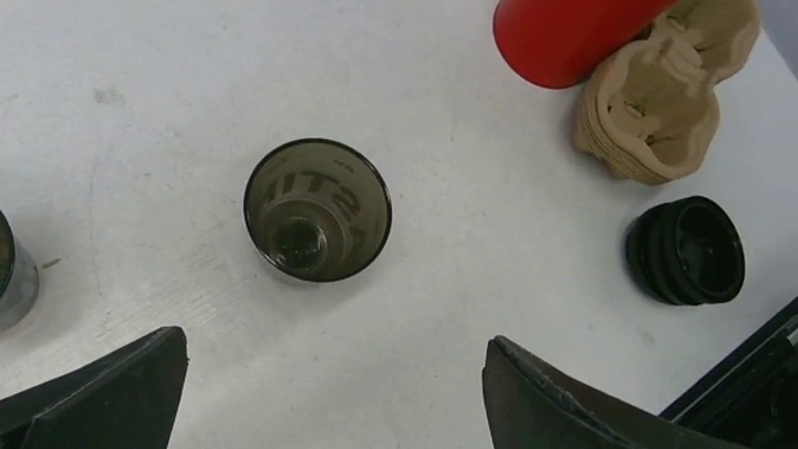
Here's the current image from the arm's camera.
The small dark plastic cup @ 684,257 is approximately 9.4 cm in width.
From where the picture was taken, the small dark plastic cup @ 684,257 is about 45.3 cm away.
